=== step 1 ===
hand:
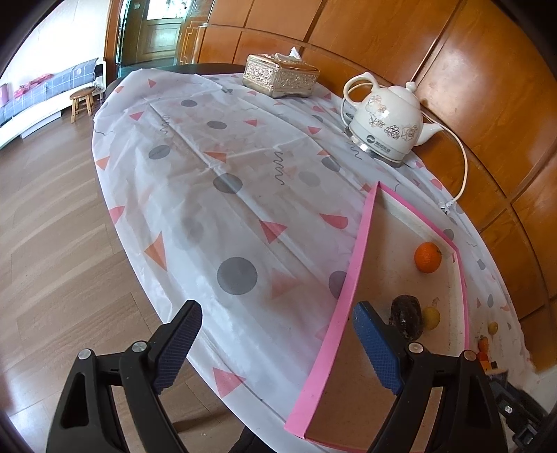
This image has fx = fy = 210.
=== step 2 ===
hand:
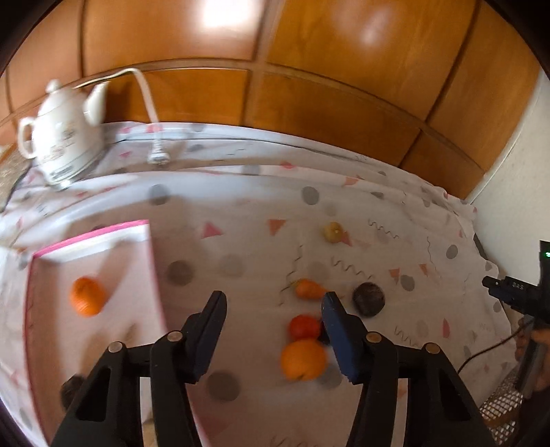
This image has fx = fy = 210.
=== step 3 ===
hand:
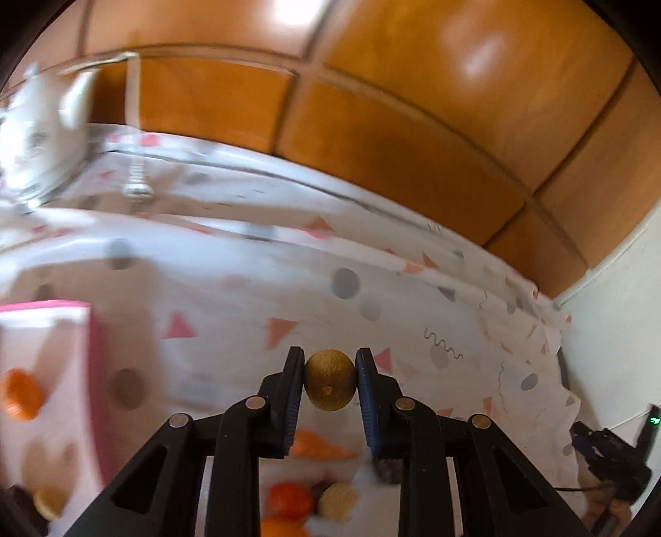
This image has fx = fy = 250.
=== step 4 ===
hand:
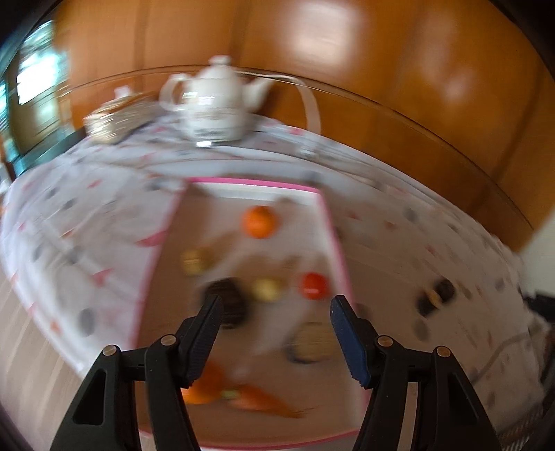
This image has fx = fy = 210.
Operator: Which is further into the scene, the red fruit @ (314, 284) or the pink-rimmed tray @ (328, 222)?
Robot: The pink-rimmed tray.
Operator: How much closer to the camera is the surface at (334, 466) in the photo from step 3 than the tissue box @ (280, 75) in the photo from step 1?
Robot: 217 millimetres.
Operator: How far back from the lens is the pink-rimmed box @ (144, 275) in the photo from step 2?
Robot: 191 millimetres.
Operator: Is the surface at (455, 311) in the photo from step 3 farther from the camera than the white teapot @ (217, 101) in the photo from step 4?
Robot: Nope.
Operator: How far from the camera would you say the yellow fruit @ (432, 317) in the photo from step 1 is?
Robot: 173 millimetres.
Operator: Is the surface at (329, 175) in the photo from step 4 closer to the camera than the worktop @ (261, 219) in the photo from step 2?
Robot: Nope.
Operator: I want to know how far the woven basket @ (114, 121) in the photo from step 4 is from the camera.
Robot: 347 millimetres.
